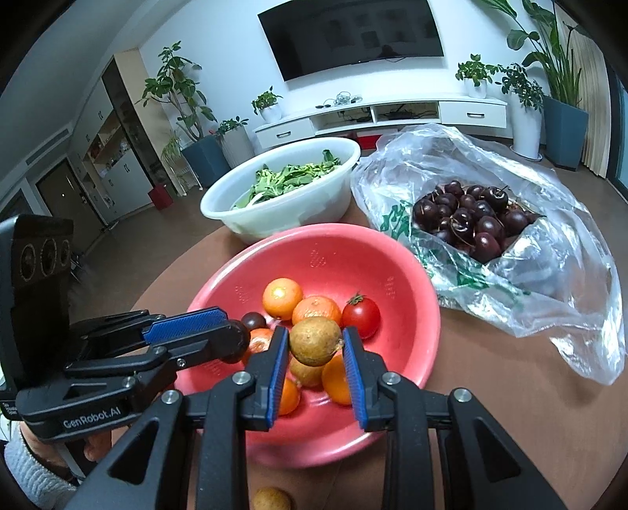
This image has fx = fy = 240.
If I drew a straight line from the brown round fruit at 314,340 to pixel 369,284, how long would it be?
Pixel 369,284 lies at a distance from the brown round fruit at 314,340 of about 10.6 cm.
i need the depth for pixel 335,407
Pixel 335,407 appears at a camera distance of 15.3 cm.
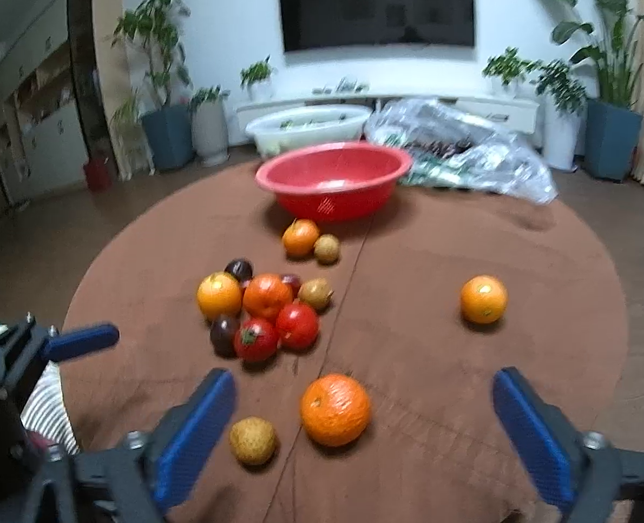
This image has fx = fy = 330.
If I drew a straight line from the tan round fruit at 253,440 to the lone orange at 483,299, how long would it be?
The lone orange at 483,299 lies at a distance from the tan round fruit at 253,440 of about 18.0 cm.
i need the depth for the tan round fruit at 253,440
The tan round fruit at 253,440 appears at a camera distance of 16.0 cm.
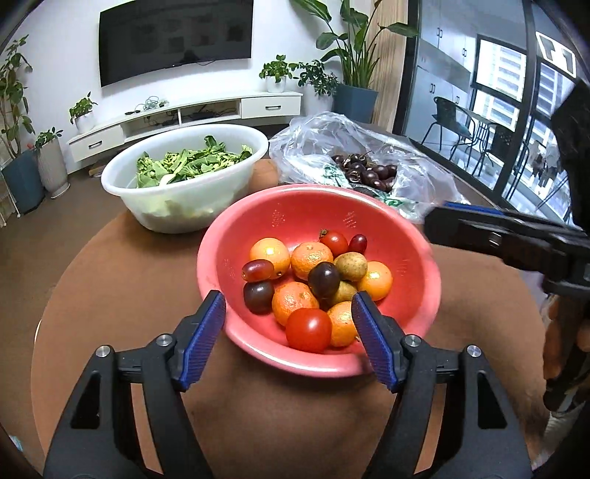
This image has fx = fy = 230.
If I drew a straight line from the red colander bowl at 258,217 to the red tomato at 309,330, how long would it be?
The red tomato at 309,330 lies at a distance from the red colander bowl at 258,217 of about 12.7 cm.
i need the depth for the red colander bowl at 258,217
The red colander bowl at 258,217 appears at a camera distance of 22.6 cm.
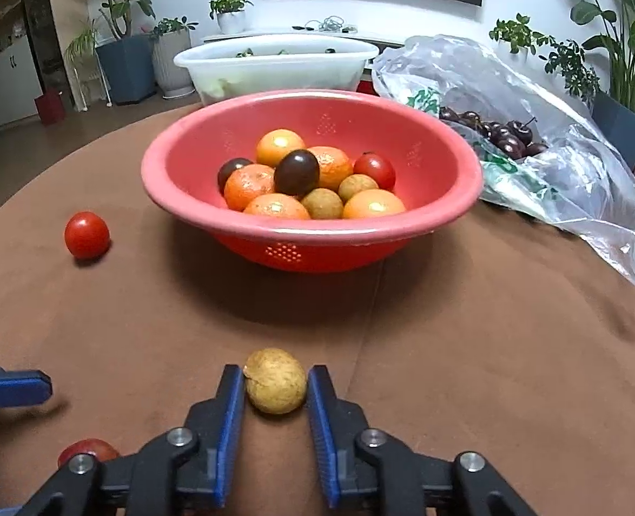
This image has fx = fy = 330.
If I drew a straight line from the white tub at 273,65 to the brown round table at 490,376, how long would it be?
The brown round table at 490,376 lies at a distance from the white tub at 273,65 of about 28.3 cm.
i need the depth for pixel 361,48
Pixel 361,48 appears at a camera distance of 36.0 cm.
